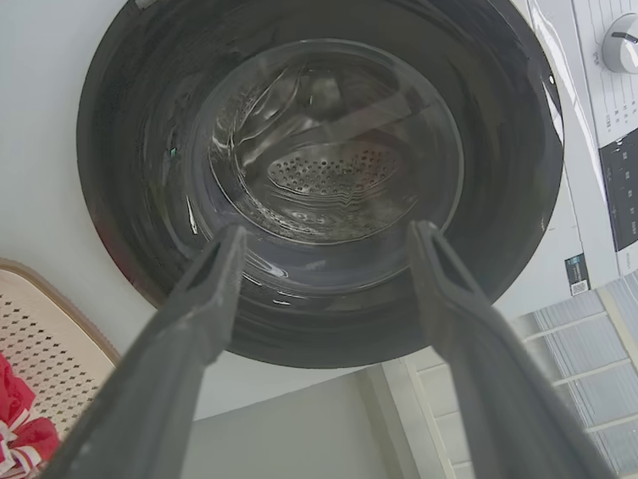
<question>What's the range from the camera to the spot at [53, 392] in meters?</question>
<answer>0.563 m</answer>
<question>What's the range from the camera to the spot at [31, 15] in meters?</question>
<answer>0.379 m</answer>
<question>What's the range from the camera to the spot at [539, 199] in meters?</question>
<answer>0.415 m</answer>
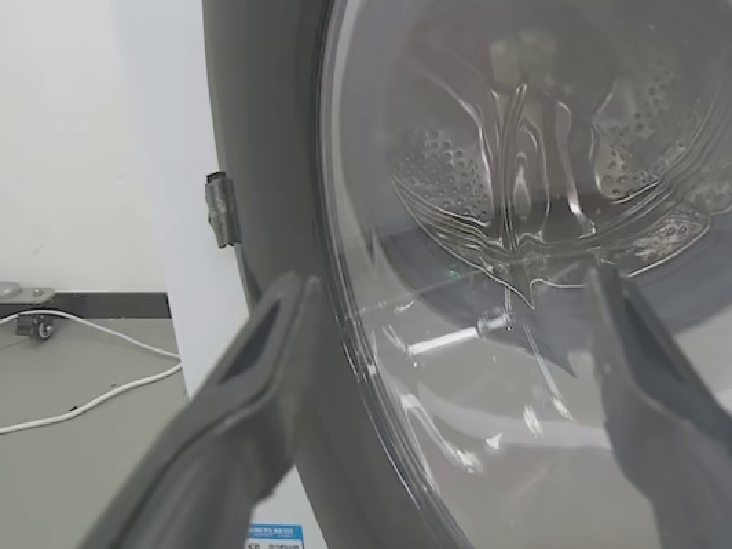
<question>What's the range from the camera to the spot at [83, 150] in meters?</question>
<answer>1.110 m</answer>
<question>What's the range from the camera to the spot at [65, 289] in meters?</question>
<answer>1.239 m</answer>
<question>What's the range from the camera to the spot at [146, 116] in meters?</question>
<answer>0.455 m</answer>
